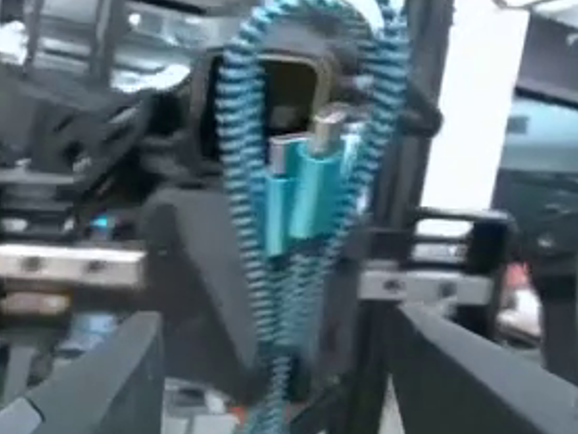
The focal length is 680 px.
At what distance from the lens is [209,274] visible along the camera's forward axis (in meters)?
0.198

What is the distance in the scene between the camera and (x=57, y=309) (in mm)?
217

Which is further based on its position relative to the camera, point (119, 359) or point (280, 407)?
point (280, 407)

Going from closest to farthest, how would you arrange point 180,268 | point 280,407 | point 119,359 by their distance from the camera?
point 119,359, point 280,407, point 180,268

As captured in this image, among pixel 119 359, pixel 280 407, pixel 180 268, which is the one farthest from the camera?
pixel 180 268

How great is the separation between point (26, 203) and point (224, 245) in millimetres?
69

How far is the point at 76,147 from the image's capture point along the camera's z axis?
33.6 cm

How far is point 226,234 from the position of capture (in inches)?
8.05

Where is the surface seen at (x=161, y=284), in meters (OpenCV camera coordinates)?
(-0.040, 0.021, 0.209)

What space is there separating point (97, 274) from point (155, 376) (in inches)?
5.14

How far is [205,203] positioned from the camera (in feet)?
0.675

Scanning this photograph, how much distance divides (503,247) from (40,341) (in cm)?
16.4

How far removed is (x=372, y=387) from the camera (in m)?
0.543

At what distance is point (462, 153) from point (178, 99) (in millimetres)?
3913

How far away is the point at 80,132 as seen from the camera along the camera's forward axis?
0.331m

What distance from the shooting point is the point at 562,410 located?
73 mm

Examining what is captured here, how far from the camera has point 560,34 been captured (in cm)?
505.5

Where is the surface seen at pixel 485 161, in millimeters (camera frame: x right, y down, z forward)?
(1136, -325, 4132)

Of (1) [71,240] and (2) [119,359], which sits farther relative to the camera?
(1) [71,240]

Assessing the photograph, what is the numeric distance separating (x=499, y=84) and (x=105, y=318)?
13.708ft

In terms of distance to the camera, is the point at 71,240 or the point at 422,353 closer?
the point at 422,353

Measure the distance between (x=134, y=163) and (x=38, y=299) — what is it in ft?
0.362

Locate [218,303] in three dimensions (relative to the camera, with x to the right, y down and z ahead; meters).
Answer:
(-0.021, 0.025, 0.194)
